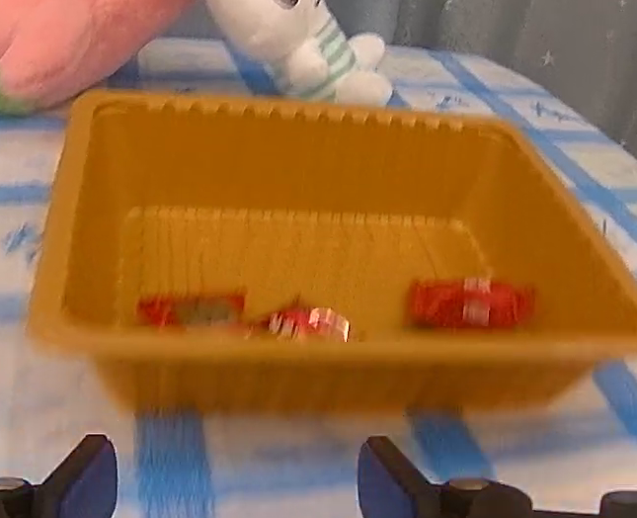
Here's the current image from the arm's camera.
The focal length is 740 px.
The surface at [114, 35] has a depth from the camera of 19.7 inches.
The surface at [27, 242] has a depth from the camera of 15.1 inches.
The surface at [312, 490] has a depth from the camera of 11.1 inches.
